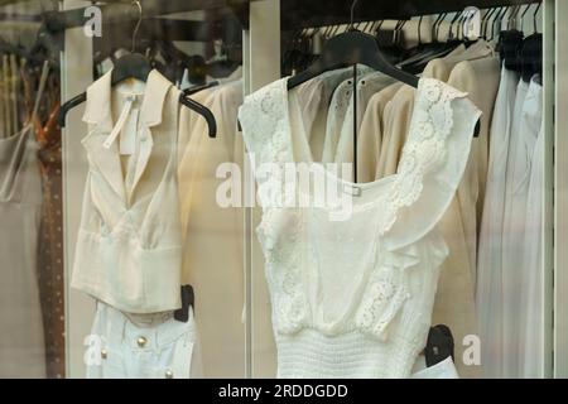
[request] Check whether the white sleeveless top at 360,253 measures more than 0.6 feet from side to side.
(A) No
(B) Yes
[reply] B
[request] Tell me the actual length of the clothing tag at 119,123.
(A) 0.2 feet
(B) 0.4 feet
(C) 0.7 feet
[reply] B
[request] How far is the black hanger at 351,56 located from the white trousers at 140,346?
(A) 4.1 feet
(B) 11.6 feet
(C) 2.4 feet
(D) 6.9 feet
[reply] C
